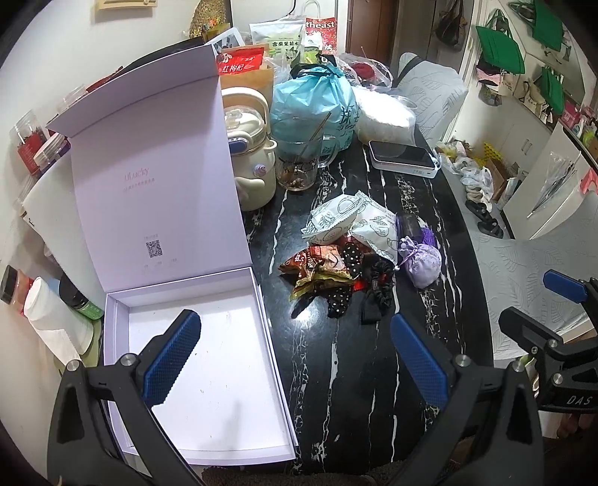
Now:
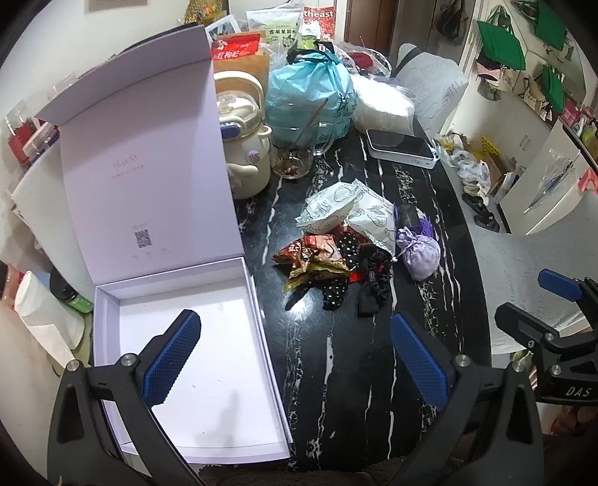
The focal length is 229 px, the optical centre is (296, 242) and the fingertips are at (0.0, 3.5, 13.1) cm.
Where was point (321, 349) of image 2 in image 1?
[326, 355]
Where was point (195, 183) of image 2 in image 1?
[204, 196]
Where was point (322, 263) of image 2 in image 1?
[327, 273]
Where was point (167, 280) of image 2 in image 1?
[177, 288]
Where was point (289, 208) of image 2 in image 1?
[295, 219]
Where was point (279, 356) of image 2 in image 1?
[285, 362]
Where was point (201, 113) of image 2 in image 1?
[210, 130]
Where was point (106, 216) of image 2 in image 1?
[118, 226]
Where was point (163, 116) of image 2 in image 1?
[173, 131]
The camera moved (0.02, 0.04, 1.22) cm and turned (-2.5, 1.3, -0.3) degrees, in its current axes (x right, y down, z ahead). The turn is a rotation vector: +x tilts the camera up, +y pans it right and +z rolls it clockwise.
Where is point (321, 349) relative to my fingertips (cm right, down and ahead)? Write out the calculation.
Match in image 1: (326, 355)
Lens distortion: small
Without the rotation = (326, 355) rotated by (2.5, -1.3, 0.3) degrees = (320, 343)
Shift in y = 343 − 349 = -6 px, too small to triangulate
Depth ≈ 25.8 cm
Right of the camera ≈ 3.0 cm
Down from the camera ≈ 13.1 cm
From the fingertips = (right, down, depth) − fingertips = (3.0, 13.1, 25.8) − (0.0, 3.5, 13.1) = (3.0, 9.6, 12.7) cm
If I closed now, would that point be between the fingertips? no
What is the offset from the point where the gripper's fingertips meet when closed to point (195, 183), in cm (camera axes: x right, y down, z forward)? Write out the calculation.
Match in image 1: (204, 196)
Lens distortion: small
Without the rotation = (204, 196) rotated by (2.5, -1.3, 0.3) degrees = (197, 185)
Shift in x = 197 − 195 = 2 px, too small to triangulate
Depth ≈ 22.1 cm
Right of the camera ≈ -10.8 cm
Down from the camera ≈ -6.2 cm
From the fingertips = (right, down, depth) − fingertips = (-10.8, -6.2, 22.1) − (0.0, 3.5, 13.1) = (-10.8, -9.7, 9.0) cm
If I closed now, would that point be between the fingertips? no
